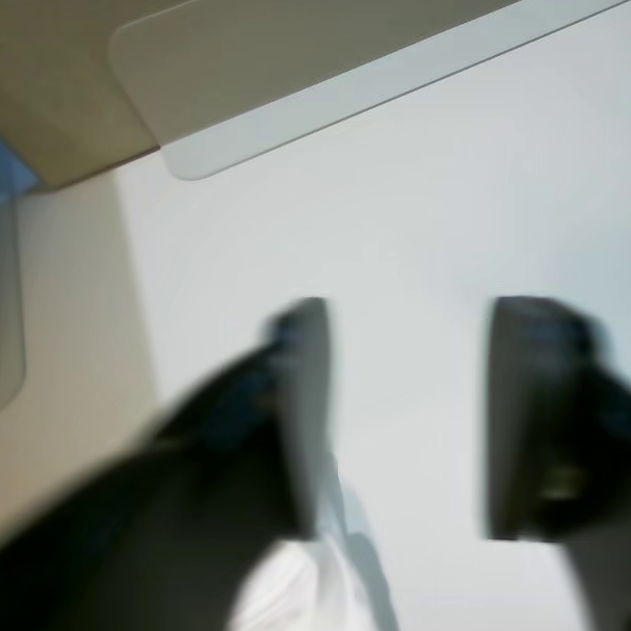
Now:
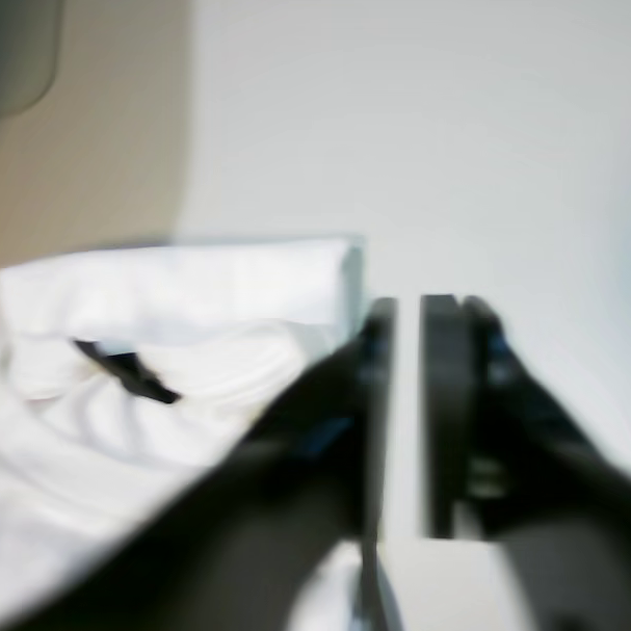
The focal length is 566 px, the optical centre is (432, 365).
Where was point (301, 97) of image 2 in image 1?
[250, 336]
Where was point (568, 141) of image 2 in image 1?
[476, 317]
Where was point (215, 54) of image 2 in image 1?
[167, 320]
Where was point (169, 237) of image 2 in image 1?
hidden
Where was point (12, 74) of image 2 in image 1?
out of view
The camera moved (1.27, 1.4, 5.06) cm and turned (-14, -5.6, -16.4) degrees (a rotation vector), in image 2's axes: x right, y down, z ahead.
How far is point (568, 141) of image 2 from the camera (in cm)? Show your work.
Same point in image 1: (476, 317)
Lens distortion: small
Without the rotation = (476, 317) rotated by (14, 5.6, 16.4) degrees = (569, 196)
Parallax in y = 196 − 141 = 55 px
Pixels from centre = 196 − 365 = -169 px
Depth = (focal length × move down − pixels from centre × move ahead) / parallax = (566 × 1.4 − (-169) × 5.06) / 55 = (792.4 − (-855.14)) / 55 = 1647.54 / 55 = 30.0 cm
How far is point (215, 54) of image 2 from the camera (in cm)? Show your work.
Same point in image 1: (167, 320)
Lens distortion: small
Without the rotation = (167, 320) rotated by (14, 5.6, 16.4) degrees = (260, 113)
Parallax in y = 113 − 54 = 59 px
Pixels from centre = 113 − 365 = -252 px
Depth = (focal length × move down − pixels from centre × move ahead) / parallax = (566 × 1.4 − (-252) × 5.06) / 59 = (792.4 − (-1275.12)) / 59 = 2067.52 / 59 = 35.0 cm
